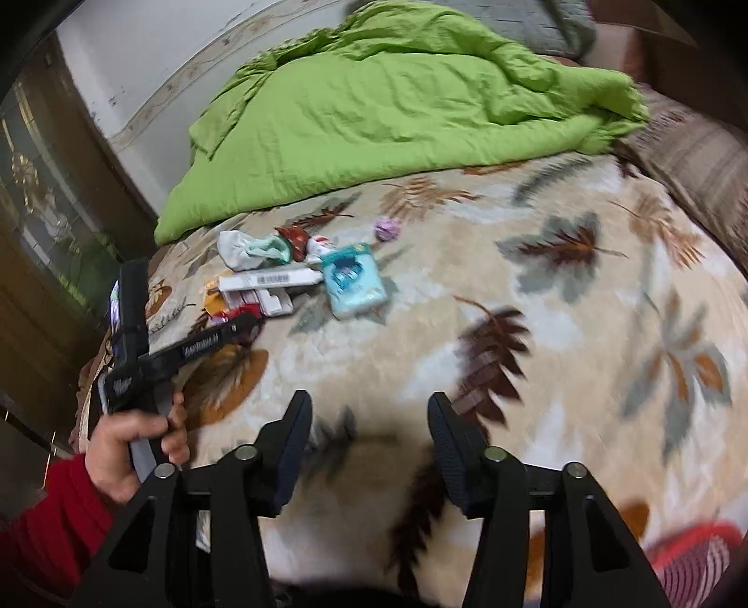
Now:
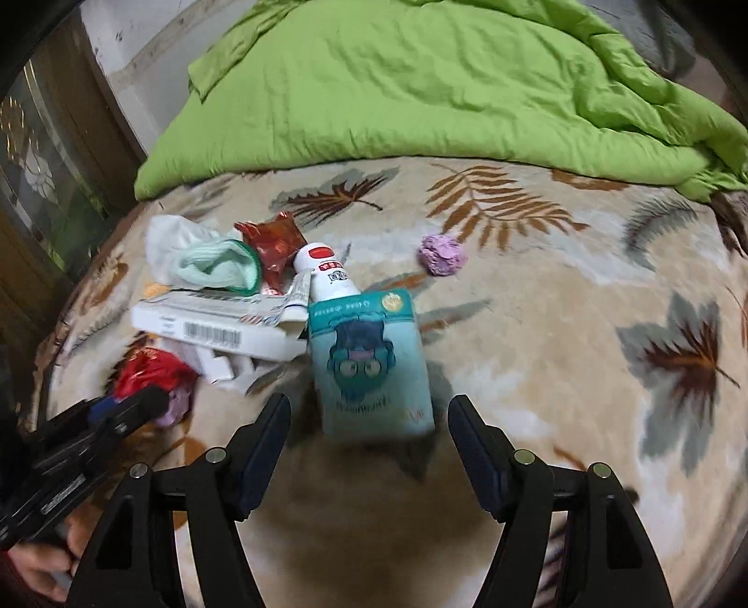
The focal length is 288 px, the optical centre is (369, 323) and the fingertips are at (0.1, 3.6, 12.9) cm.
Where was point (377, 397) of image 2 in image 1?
[357, 286]
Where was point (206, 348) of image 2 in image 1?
[269, 290]
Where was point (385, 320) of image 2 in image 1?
[356, 255]
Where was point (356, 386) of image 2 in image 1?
[346, 283]
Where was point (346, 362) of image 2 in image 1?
[340, 274]
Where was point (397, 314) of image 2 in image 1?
[362, 252]
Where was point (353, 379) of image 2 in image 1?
[344, 280]
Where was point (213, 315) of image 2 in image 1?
[272, 271]
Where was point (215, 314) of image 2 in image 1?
[272, 270]
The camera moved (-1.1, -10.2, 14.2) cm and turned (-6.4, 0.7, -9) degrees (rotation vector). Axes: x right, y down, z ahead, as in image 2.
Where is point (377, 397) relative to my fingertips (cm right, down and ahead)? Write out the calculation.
In image 1: (357, 286)
Lens distortion: small
With the camera's turn undone = (357, 286) rotated by (6.4, -0.7, 9) degrees = (362, 251)
Disparity in y = 251 - 397 = -146 px
Pixels from centre = 251 - 323 = -72 px
Depth = (focal length * move down - pixels from centre * move ahead) / disparity = (288 * (-10.2) - (-72) * 14.2) / (-146) = (-2937.6 - (-1022.4)) / (-146) = -1915.2 / (-146) = 13.1 cm
Right of the camera = (x - centre x) * depth / focal length = (377 - 369) * 13.1 / 288 = 0.4 cm
Down from the camera = (y - centre y) * depth / focal length = (397 - 323) * 13.1 / 288 = 3.4 cm
Offset = (right, down, depth) - fingertips = (0.4, 3.4, 13.1) - (0.1, 3.6, 12.9) = (0.3, -0.2, 0.2) cm
Between the fingers? yes
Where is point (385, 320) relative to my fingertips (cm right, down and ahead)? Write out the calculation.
In image 1: (356, 255)
Lens distortion: small
With the camera's turn undone = (356, 255) rotated by (6.4, -0.7, 9) degrees = (366, 219)
Disparity in y = 219 - 320 = -101 px
Pixels from centre = 219 - 323 = -104 px
Depth = (focal length * move down - pixels from centre * move ahead) / disparity = (288 * (-10.2) - (-104) * 14.2) / (-101) = (-2937.6 - (-1476.8)) / (-101) = -1460.8 / (-101) = 14.5 cm
Right of the camera = (x - centre x) * depth / focal length = (385 - 369) * 14.5 / 288 = 0.8 cm
Down from the camera = (y - centre y) * depth / focal length = (320 - 323) * 14.5 / 288 = -0.2 cm
Offset = (right, down, depth) - fingertips = (0.8, -0.2, 14.5) - (0.1, 3.6, 12.9) = (0.7, -3.8, 1.6) cm
Between the fingers? no
